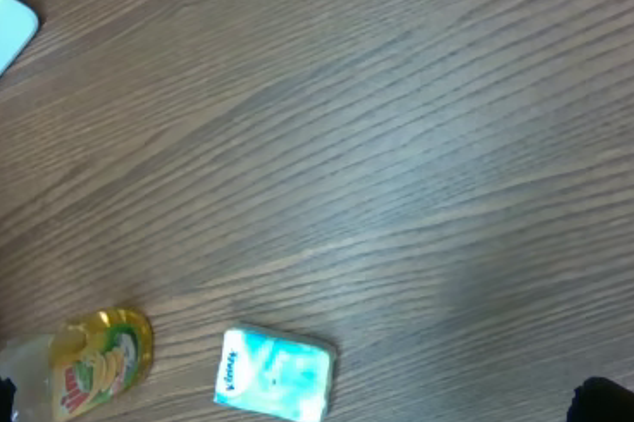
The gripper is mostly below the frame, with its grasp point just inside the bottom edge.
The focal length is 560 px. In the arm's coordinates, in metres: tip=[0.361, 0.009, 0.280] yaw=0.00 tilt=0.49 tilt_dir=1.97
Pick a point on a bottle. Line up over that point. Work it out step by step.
Bottle: pixel (71, 367)
Spot straight below the gripper: (394, 262)
Offset right in the picture ≈ -0.182 m
Offset up in the picture ≈ -0.058 m
Picture right, in the arm's axes = (cos(yaw), sin(yaw)) = (cos(0.00), sin(0.00)) = (1.000, 0.000)
Picture up, in the arm's axes = (-sin(yaw), cos(yaw)) = (0.000, 1.000)
Move = offset right × picture right + offset up × picture up = -0.182 × (1.000, 0.000) + (-0.058) × (0.000, 1.000) = (-0.182, -0.058) m
Goal = tip + move = (0.361, 0.009) + (-0.182, -0.058) = (0.179, -0.049) m
Length of the move = √((-0.182)² + (-0.058)²) = 0.191 m
Already lined up (within 0.02 m)? 0.191 ≥ 0.02, so no
